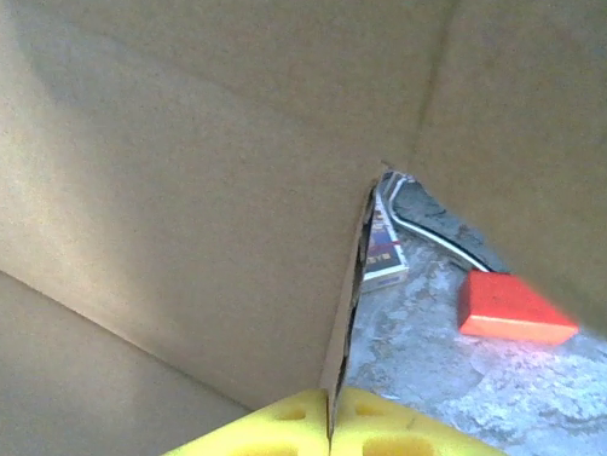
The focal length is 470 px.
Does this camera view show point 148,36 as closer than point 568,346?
Yes

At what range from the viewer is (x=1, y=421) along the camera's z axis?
263mm

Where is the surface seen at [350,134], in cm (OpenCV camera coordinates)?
(0.7, -1.5, 7.5)

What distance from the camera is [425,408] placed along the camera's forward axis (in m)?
0.263

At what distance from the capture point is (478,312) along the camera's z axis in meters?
0.258

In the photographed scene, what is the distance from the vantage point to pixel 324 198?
0.090 metres

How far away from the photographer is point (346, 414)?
0.259 ft

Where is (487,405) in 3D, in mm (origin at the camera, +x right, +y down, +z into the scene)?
(104, 101, 260)

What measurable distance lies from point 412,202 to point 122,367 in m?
0.214

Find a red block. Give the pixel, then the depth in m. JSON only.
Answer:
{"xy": [514, 310], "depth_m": 0.257}

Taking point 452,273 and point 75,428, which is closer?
point 75,428

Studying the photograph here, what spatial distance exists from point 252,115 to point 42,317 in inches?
10.69

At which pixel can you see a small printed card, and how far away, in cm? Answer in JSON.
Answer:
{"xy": [381, 246], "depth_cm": 29.4}

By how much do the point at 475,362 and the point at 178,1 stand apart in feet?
0.853

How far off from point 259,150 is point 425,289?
0.232 meters

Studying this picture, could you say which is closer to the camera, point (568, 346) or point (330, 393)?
point (330, 393)

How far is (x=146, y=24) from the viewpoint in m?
0.080

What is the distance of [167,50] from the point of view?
82 millimetres

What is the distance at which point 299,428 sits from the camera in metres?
0.074
